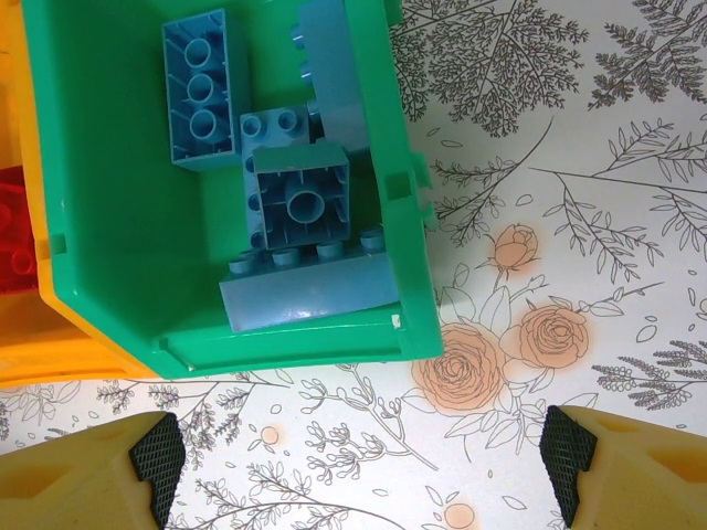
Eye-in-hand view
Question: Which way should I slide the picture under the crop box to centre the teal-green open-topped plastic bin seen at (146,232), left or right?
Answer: right

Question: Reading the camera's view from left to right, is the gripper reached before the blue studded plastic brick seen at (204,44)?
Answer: no

